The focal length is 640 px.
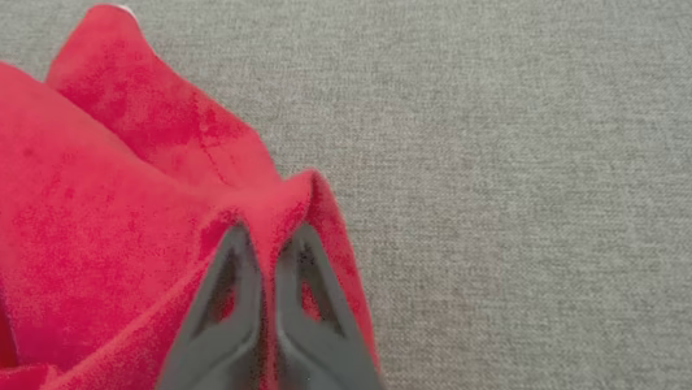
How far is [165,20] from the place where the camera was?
23.3 centimetres

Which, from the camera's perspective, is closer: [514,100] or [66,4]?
[514,100]

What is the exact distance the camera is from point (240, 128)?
0.627 ft

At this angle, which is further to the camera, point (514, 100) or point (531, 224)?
point (514, 100)

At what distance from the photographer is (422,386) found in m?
0.149

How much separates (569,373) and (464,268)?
35 mm

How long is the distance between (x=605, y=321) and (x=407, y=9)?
0.126 metres

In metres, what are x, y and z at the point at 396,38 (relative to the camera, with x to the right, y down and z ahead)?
(0.017, -0.053, 0.219)

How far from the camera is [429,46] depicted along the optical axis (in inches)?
8.48

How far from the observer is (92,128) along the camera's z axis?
0.489 ft

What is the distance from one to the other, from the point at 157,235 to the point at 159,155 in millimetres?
53

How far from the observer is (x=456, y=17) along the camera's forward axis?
224mm

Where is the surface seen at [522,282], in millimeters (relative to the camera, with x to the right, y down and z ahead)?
(44, 22, 163)

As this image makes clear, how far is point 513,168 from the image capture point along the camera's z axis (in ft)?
0.604

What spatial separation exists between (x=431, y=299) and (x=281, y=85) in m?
0.089

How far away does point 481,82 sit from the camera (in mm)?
204
